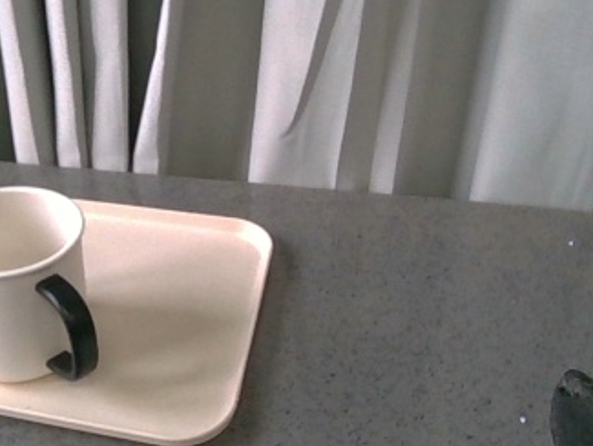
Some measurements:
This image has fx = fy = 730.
Along where the gripper points, the separation between its tips and the mug seen at [2, 245] is 32 centimetres.
The side offset from the fingertips to the mug seen at [2, 245] works out to 13 centimetres left.
